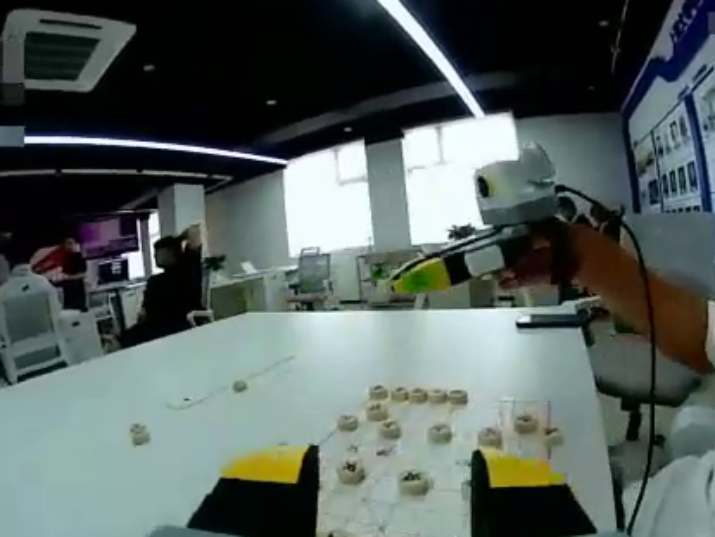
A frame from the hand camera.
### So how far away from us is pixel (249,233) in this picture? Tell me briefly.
I'd say 655.4 cm.

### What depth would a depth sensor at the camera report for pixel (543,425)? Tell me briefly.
Approximately 33.8 cm.

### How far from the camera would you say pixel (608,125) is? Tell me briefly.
Around 372.4 cm.

